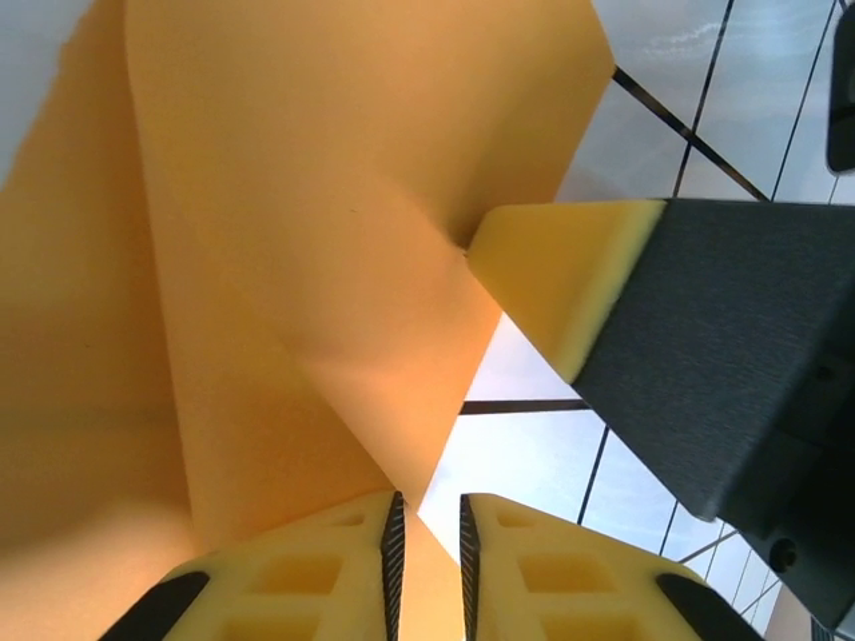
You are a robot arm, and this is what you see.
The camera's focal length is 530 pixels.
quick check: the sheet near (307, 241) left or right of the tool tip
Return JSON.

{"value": "left"}

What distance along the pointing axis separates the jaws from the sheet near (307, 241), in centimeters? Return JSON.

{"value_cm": 2.8}

